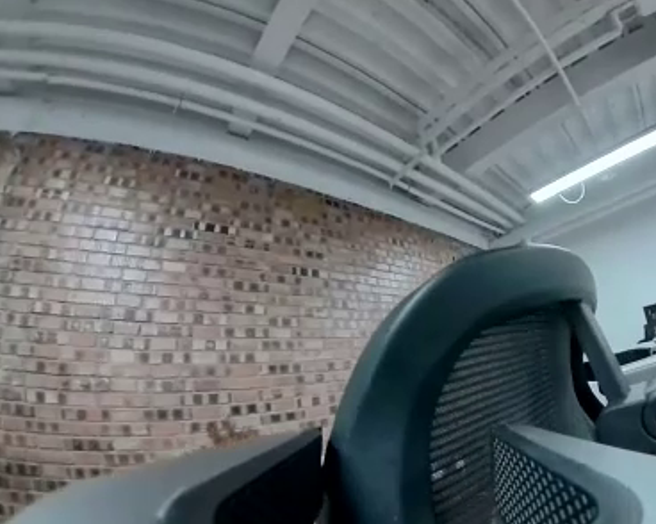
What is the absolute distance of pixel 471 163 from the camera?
6.652 ft

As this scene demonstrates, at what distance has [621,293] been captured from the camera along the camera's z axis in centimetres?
178.9

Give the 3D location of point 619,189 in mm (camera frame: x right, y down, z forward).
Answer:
(2734, -878, 1643)

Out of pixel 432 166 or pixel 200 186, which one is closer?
pixel 200 186

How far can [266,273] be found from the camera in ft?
4.991

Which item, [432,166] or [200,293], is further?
[432,166]

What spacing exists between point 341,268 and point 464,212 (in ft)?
4.658

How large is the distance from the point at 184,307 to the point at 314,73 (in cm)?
159.2

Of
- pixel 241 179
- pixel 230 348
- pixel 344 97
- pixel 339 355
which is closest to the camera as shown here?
pixel 230 348

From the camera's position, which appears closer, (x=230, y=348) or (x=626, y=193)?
(x=230, y=348)

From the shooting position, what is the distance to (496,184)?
2540 mm

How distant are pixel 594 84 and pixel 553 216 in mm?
1557

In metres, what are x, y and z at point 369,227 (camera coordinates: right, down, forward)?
(0.304, -0.264, 2.015)

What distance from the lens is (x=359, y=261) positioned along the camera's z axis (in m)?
1.846

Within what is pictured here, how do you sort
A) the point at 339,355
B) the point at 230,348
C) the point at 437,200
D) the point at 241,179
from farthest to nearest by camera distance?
1. the point at 437,200
2. the point at 241,179
3. the point at 339,355
4. the point at 230,348

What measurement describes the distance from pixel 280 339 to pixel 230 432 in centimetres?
51.4

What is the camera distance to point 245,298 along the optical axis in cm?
141.7

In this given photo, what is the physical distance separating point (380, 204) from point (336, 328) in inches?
43.40

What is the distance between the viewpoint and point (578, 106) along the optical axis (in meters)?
1.161

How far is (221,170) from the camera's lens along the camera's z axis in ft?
5.371

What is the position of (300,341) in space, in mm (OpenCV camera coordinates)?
(-160, 422, 1447)

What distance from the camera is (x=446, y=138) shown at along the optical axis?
2036 millimetres

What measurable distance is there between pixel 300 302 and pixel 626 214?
3.529m
